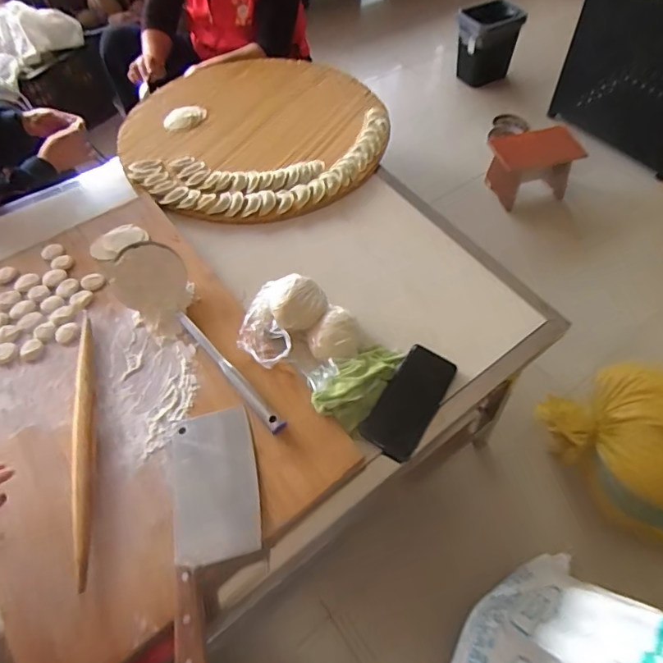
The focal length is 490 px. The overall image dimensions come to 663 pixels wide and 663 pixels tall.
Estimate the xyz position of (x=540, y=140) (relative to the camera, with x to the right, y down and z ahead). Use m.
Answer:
(0.714, -0.653, 1.549)

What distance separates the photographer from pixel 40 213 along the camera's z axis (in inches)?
40.04

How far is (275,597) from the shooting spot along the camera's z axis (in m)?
1.178

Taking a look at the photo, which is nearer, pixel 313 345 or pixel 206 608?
pixel 206 608

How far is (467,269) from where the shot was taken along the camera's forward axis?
0.842 metres

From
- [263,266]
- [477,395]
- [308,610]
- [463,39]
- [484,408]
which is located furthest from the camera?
[463,39]

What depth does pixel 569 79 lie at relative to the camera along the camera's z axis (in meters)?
1.748

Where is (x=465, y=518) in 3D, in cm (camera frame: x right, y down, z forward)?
(33.8, 45.3, 122.9)

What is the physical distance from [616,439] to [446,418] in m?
0.577

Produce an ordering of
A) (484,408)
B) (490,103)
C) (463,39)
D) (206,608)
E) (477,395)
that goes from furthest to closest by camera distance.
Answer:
1. (490,103)
2. (463,39)
3. (484,408)
4. (477,395)
5. (206,608)

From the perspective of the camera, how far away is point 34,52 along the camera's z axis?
1802 millimetres

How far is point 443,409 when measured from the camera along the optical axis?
727 millimetres

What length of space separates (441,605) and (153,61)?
1541 millimetres

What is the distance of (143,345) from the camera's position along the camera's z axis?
2.607 feet

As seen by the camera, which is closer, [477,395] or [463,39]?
[477,395]

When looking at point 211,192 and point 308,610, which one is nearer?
point 211,192

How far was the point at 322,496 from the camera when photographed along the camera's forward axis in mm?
672

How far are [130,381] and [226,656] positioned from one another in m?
0.724

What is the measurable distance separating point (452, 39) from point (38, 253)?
230.4cm

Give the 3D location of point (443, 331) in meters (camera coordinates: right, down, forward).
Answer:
(0.185, -0.003, 0.784)

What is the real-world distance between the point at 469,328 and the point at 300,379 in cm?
28.2

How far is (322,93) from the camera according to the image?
114.0cm

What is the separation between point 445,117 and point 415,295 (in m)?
1.187
